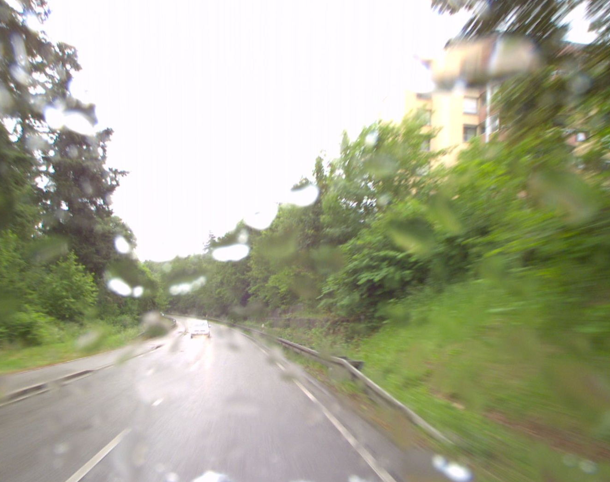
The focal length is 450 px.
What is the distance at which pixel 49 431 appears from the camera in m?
5.82

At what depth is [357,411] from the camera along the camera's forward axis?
7.19 m

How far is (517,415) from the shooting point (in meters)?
6.42

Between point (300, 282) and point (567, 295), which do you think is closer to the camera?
point (567, 295)

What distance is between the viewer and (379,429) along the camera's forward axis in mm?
5926

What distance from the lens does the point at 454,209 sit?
14.9 m

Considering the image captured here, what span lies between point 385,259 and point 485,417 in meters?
10.9

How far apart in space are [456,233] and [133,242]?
50347 mm

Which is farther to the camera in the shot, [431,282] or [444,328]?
[431,282]

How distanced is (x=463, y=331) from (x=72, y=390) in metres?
9.09

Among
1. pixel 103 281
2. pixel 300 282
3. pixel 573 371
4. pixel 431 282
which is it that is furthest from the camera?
pixel 103 281

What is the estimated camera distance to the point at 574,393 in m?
5.99

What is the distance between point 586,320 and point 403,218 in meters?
9.94

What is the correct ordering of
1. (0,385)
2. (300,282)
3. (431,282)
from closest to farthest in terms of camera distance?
(0,385), (431,282), (300,282)

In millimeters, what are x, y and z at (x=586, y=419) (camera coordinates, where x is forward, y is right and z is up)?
(5548, 3320, -2127)

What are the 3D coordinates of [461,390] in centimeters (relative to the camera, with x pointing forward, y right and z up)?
(793, 270, -261)

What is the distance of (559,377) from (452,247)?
810 centimetres

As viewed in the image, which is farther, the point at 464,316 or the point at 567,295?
the point at 464,316

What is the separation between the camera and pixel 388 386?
9.48 meters

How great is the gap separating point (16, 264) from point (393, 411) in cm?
2665

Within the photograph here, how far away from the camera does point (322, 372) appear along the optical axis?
12347mm

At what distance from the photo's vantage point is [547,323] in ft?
26.1

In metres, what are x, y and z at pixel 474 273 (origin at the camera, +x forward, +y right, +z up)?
(13.02, 4.53, -0.96)
